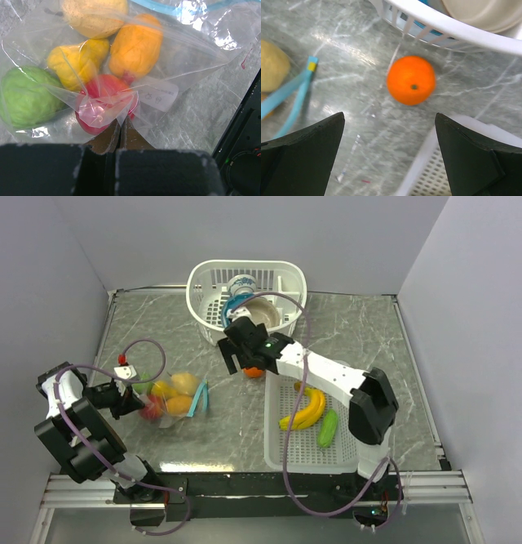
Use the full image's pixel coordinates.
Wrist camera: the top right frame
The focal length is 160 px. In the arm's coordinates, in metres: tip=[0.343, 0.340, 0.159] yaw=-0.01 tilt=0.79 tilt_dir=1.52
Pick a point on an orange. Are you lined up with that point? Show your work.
Orange: at (411, 80)
Going straight down, the gripper lands at: (389, 100)
Offset right in the image ≈ 0.032 m
Offset up in the image ≈ 0.035 m
Image right, in the arm's axes = (cos(yaw), sin(yaw)) = (cos(-0.01), sin(-0.01)) = (1.000, -0.010)
Image up, in the arm's axes = (-sin(yaw), cos(yaw)) = (0.010, 1.000)
Move = offset right · image right + offset up · image up = 0.032 · (1.000, -0.010) + 0.035 · (0.010, 1.000) = (0.032, 0.035) m
Goal = tip + move = (0.343, 0.340) + (0.032, 0.035) = (0.375, 0.375) m
Distance to move = √(0.032² + 0.035²) = 0.047 m
Lined up (within 0.02 m)? 0.047 ≥ 0.02, so no
